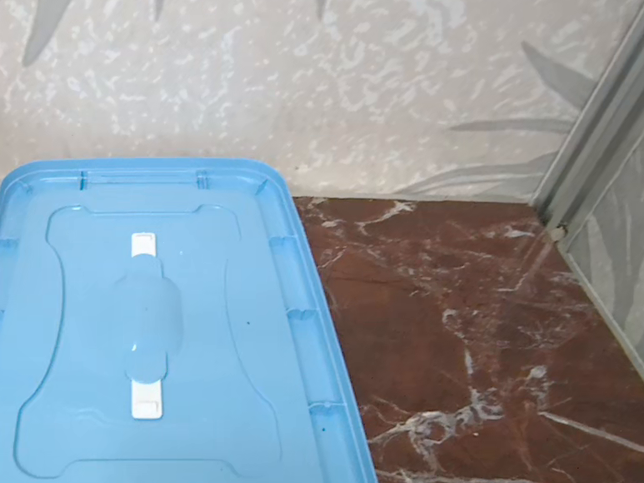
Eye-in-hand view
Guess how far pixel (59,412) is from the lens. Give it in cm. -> 30.3 centimetres or so.
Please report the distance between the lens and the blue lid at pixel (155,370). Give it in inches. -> Close to 13.6 inches.
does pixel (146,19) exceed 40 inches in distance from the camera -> no
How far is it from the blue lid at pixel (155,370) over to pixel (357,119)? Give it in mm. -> Around 293 millimetres, point to point.
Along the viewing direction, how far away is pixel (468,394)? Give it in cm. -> Around 40.3 centimetres.
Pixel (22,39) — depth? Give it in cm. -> Approximately 43.2 centimetres.
